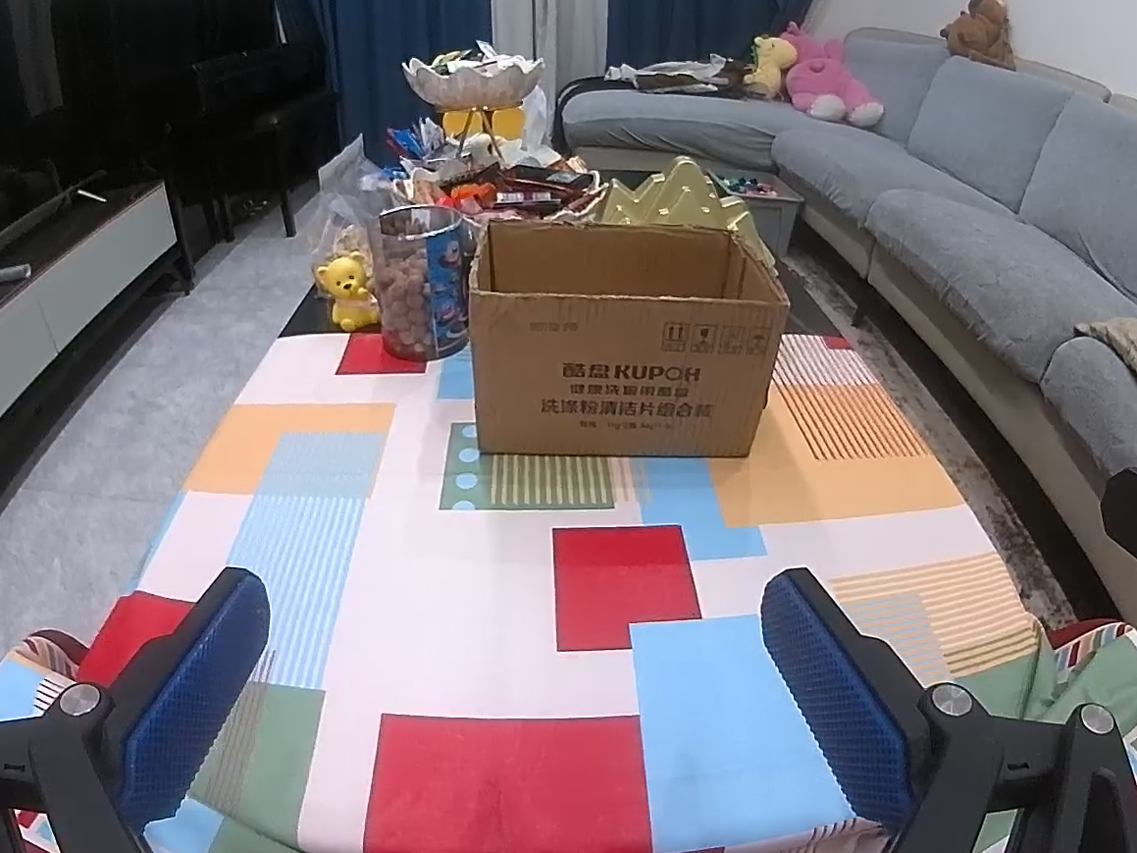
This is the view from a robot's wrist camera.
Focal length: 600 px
Input: How wide must the gripper open to fit around the cardboard box located at column 611, row 339? In mm, please. Format: JSON
Output: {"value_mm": 228}
Input: If I drew a straight line from the cardboard box located at column 611, row 339 to the colourful patterned table cover located at column 519, row 755, how long would it be? In mm, please. Format: JSON
Output: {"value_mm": 283}
Input: For this image, determine the depth of the yellow bear toy located at column 344, row 276. In mm, please. Format: JSON
Output: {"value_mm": 650}
Input: between the colourful patterned table cover located at column 519, row 755 and the cardboard box located at column 611, row 339 which is further from camera
Format: JSON
Output: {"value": "cardboard box"}
